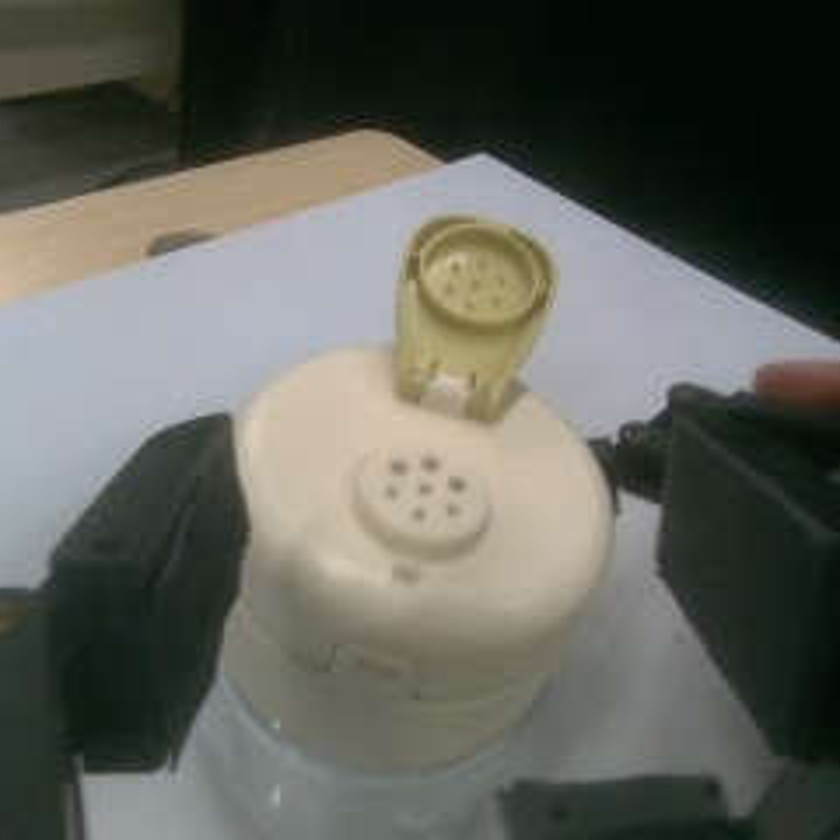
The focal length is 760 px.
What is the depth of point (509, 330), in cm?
16.1
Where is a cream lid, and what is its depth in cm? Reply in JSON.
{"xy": [425, 526], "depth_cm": 12.6}
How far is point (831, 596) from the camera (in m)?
0.069
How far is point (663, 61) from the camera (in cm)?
64.5
